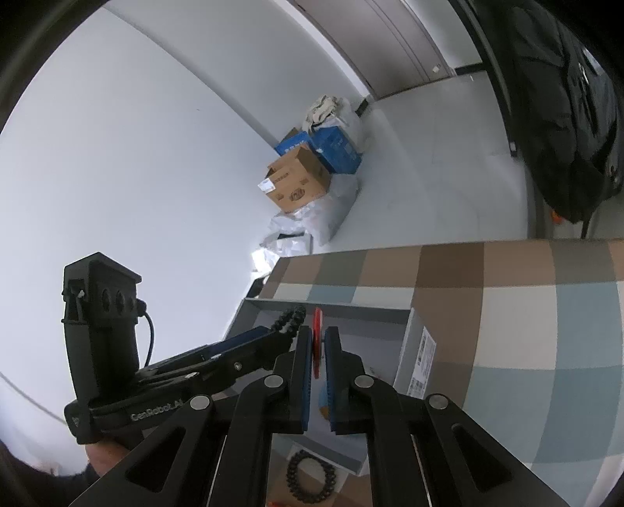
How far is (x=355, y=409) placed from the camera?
6.5 centimetres

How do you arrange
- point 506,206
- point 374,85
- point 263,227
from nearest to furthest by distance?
point 506,206
point 263,227
point 374,85

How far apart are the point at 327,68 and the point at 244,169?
1.365m

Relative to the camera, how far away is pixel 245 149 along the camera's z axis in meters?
1.056

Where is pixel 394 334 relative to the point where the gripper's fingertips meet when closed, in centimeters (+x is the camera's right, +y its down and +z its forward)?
(5.3, 0.9, 3.4)

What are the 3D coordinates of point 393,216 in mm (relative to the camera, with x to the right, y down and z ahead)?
(290, -212, 883)

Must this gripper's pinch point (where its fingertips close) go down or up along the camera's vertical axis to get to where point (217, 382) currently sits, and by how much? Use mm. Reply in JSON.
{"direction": "down", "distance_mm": 21}

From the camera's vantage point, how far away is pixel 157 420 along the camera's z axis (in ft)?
0.256

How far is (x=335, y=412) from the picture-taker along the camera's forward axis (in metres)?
0.064

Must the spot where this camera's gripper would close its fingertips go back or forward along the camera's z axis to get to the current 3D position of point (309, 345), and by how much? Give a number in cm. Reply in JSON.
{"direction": "back", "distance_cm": 2.8}

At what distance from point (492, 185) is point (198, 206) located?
1165 millimetres

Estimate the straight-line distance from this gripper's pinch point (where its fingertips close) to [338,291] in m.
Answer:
0.126

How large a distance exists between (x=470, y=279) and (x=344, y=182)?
1004mm

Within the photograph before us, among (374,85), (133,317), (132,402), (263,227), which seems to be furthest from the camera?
(374,85)

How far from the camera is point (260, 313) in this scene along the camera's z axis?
0.251 m

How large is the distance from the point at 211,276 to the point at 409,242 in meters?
0.817

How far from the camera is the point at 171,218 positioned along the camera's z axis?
84.5 cm

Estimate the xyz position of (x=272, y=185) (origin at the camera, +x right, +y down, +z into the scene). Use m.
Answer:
(-0.210, -0.389, 1.034)

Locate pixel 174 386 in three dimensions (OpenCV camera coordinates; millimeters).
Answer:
(-66, 53, 87)

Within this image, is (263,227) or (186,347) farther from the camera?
(263,227)

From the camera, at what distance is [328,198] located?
3.373 ft

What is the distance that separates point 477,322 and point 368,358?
0.291 ft

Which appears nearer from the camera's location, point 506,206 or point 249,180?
point 506,206

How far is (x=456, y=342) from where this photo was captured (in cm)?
14.7

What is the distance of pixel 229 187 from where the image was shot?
3.344 feet

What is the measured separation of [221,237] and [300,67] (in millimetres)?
1419

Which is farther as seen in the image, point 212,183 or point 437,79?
point 437,79
